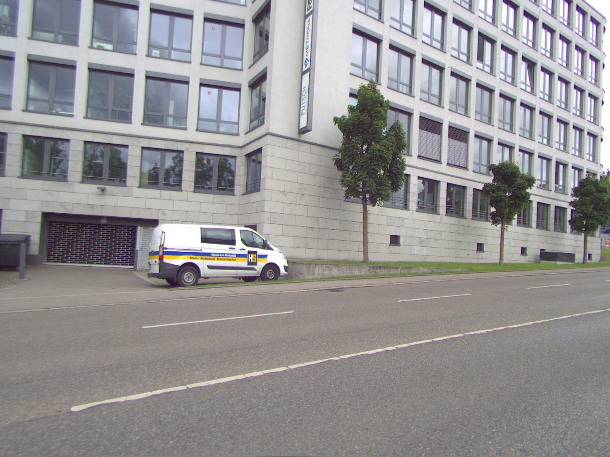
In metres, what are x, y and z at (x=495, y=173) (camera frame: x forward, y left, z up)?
(23.42, -11.50, 3.22)

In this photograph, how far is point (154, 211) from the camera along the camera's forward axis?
61.3 ft

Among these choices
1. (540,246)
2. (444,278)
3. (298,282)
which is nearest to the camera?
(298,282)

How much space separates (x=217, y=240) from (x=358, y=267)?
239 inches

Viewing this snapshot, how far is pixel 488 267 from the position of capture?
1969 centimetres

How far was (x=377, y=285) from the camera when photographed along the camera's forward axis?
40.3 ft

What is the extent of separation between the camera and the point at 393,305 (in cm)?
833

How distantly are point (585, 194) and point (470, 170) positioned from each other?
1007 centimetres

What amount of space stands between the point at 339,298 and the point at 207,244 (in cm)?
510

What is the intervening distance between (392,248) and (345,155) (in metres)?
7.04

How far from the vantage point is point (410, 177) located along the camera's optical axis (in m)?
22.5

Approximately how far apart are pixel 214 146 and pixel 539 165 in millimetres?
27516

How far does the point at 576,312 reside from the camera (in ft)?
25.9

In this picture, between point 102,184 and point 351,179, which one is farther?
point 102,184

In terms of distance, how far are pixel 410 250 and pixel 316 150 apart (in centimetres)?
839

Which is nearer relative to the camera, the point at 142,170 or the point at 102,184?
the point at 102,184

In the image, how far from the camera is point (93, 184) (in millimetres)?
18010

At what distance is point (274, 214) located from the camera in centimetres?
1748

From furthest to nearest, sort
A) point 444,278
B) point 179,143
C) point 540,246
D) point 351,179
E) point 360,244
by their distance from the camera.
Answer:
point 540,246, point 360,244, point 179,143, point 351,179, point 444,278

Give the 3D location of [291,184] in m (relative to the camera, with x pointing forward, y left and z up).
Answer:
(18.03, 0.65, 2.03)

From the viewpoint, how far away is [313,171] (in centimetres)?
1874

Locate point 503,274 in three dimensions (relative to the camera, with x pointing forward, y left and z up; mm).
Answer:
(16710, -8593, -1930)

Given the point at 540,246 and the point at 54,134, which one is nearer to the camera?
the point at 54,134
